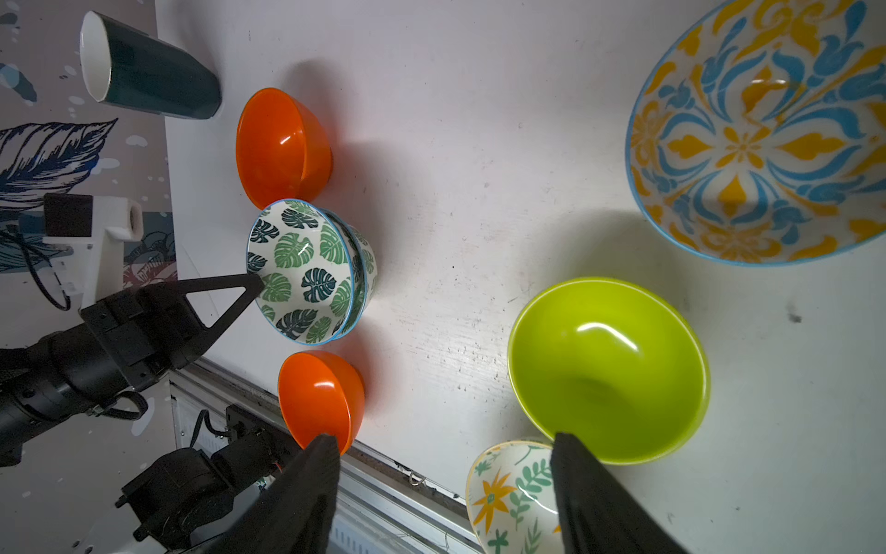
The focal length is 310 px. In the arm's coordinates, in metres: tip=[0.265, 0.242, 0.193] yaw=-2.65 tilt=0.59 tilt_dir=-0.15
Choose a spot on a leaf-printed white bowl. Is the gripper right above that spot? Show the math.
Leaf-printed white bowl: at (296, 247)
Spot straight below the gripper: (540, 328)
Gap right in the image ≈ -0.224 m
Gap up in the image ≈ 0.048 m
Image right, in the arm's axes = (cos(yaw), sin(yaw)) = (cos(-2.65), sin(-2.65)) = (-0.882, -0.472)
Image up, in the arm's axes = (-sin(yaw), cos(yaw)) = (0.472, -0.882)
Move = gap right × image right + gap up × image up = -0.224 × (-0.882, -0.472) + 0.048 × (0.472, -0.882) = (0.220, 0.063) m
Target = tip + move = (0.265, 0.242) + (0.220, 0.063) = (0.485, 0.305) m
Distance to move = √(0.220² + 0.063²) = 0.229 m
Lined up (within 0.02 m)? 0.229 ≥ 0.02, so no
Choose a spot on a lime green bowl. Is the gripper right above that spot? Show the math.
Lime green bowl: at (607, 364)
Spot straight below the gripper: (540, 328)
Gap right in the image ≈ 0.045 m
Gap up in the image ≈ -0.026 m
Image right, in the arm's axes = (cos(yaw), sin(yaw)) = (cos(-2.65), sin(-2.65)) = (-0.882, -0.472)
Image up, in the arm's axes = (-sin(yaw), cos(yaw)) = (0.472, -0.882)
Move = gap right × image right + gap up × image up = 0.045 × (-0.882, -0.472) + (-0.026) × (0.472, -0.882) = (-0.052, 0.002) m
Target = tip + move = (0.265, 0.242) + (-0.052, 0.002) = (0.213, 0.244) m
Distance to move = √((-0.052)² + 0.002²) = 0.052 m
Lined up (within 0.02 m)? 0.052 ≥ 0.02, so no
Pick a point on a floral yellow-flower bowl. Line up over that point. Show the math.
Floral yellow-flower bowl: at (755, 148)
Spot straight below the gripper: (540, 328)
Gap right in the image ≈ 0.113 m
Gap up in the image ≈ 0.109 m
Image right, in the arm's axes = (cos(yaw), sin(yaw)) = (cos(-2.65), sin(-2.65)) = (-0.882, -0.472)
Image up, in the arm's axes = (-sin(yaw), cos(yaw)) = (0.472, -0.882)
Move = gap right × image right + gap up × image up = 0.113 × (-0.882, -0.472) + 0.109 × (0.472, -0.882) = (-0.048, -0.149) m
Target = tip + move = (0.265, 0.242) + (-0.048, -0.149) = (0.217, 0.093) m
Distance to move = √((-0.048)² + (-0.149)²) = 0.157 m
Lined up before the move (within 0.02 m)? 0.157 ≥ 0.02, so no
